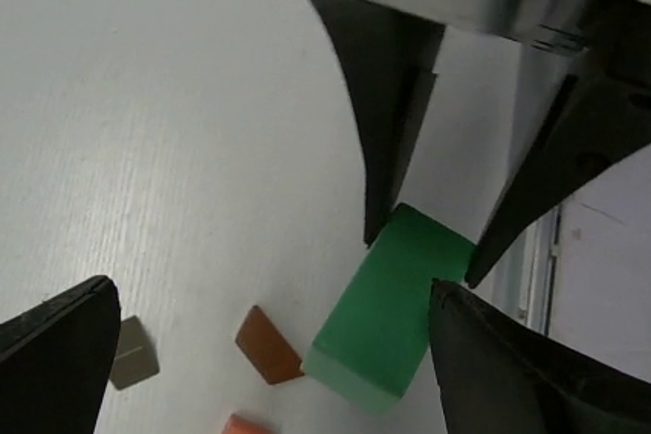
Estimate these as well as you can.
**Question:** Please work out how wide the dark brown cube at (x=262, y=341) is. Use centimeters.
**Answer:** 2.5 centimeters

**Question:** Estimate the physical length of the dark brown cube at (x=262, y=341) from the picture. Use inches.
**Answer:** 1.8 inches

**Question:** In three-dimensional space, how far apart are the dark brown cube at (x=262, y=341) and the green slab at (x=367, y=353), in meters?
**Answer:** 0.191 meters

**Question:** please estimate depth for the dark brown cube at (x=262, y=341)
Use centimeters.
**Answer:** 36.1 centimeters

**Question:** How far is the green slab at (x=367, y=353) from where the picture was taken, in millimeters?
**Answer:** 178 millimeters

